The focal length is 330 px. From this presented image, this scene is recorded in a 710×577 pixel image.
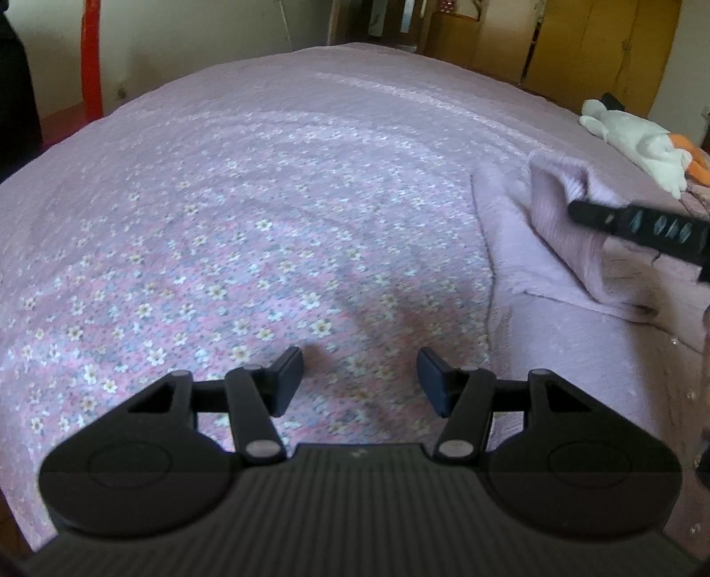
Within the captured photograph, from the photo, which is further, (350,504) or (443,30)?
(443,30)

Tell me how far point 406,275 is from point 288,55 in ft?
2.796

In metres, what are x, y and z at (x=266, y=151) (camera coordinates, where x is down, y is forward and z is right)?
(-0.134, 0.330, -0.101)

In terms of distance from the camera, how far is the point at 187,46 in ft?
4.340

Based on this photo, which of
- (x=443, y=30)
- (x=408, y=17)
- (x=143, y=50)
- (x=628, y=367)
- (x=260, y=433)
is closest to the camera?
(x=260, y=433)

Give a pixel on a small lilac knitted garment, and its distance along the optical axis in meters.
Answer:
(524, 247), 0.275 meters

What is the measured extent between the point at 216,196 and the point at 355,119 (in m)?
0.251

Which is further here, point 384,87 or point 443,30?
point 443,30

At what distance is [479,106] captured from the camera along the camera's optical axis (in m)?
0.640

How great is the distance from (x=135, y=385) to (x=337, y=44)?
3018mm

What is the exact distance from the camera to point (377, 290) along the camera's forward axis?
8.55 inches

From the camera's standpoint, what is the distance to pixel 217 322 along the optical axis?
18.0 centimetres

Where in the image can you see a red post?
[91, 54]

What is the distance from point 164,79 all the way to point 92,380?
6.026 feet

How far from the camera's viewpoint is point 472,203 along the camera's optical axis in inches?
12.55

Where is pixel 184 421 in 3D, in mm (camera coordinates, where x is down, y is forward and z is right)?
(34, 64, -41)

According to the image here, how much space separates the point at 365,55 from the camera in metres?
0.912

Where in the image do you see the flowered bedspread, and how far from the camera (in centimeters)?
(222, 275), 20.5 centimeters

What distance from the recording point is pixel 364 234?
255mm

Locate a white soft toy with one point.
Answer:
(638, 142)

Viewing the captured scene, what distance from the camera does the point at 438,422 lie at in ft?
0.523
